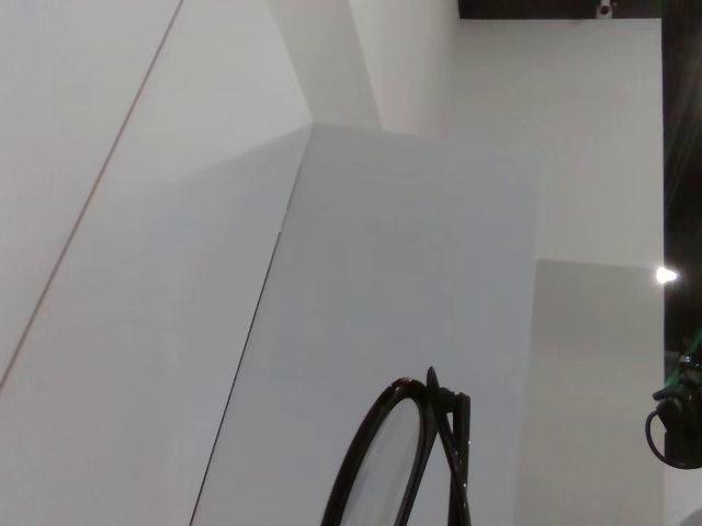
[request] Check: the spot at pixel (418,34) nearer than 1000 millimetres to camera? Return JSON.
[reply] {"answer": false}
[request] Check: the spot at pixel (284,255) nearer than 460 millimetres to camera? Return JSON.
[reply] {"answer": false}
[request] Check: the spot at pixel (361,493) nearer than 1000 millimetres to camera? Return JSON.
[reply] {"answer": true}
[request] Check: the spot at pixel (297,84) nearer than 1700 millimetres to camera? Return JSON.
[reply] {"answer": true}
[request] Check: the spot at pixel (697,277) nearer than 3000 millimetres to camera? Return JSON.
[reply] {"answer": false}
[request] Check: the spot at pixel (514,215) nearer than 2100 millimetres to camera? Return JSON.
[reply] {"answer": true}
